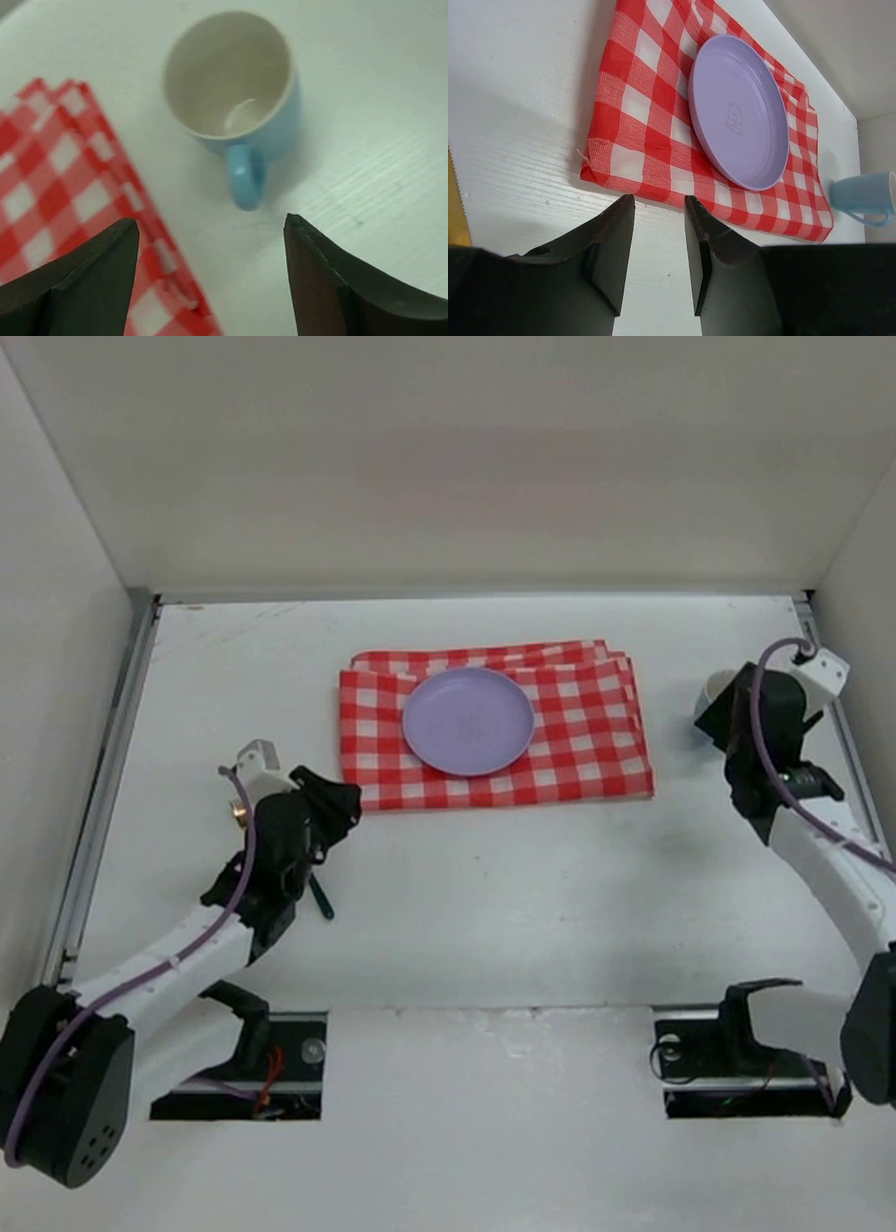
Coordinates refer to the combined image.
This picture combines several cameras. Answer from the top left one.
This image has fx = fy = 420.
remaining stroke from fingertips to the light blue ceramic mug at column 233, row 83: 17.1cm
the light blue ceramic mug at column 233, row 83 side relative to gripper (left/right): Right
